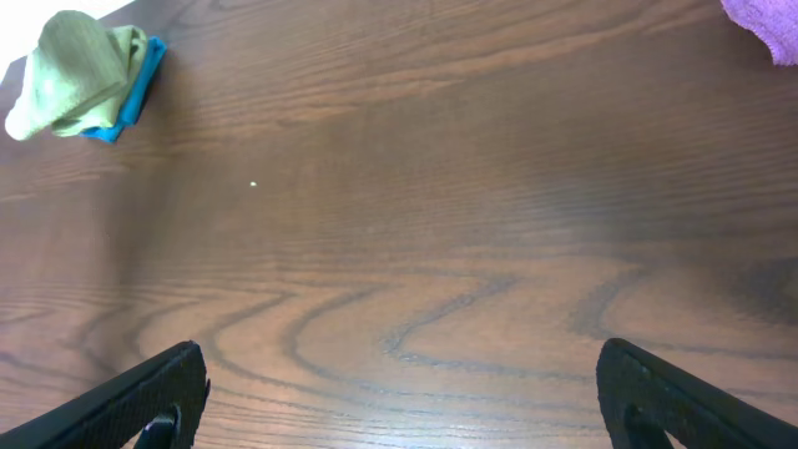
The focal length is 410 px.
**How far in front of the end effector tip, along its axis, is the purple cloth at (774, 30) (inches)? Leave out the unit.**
8.4

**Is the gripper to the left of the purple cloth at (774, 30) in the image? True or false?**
true

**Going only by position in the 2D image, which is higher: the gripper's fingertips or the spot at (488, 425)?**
the gripper's fingertips

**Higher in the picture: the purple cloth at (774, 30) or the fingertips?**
the purple cloth at (774, 30)

